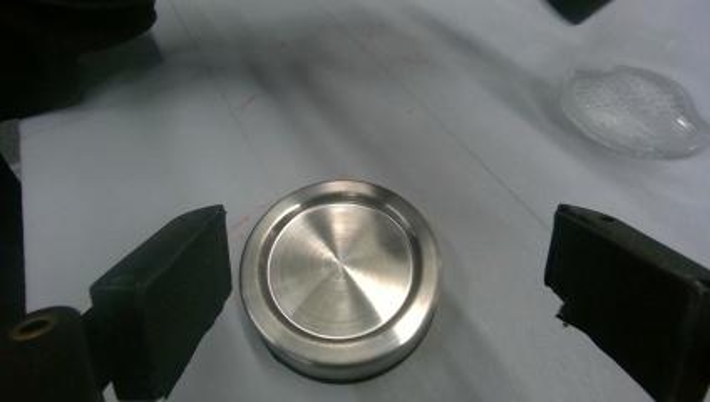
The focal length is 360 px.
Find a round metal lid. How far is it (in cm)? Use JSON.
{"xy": [339, 280], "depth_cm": 12.5}
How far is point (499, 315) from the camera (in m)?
0.134
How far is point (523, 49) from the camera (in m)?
0.226
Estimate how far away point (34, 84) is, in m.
0.195
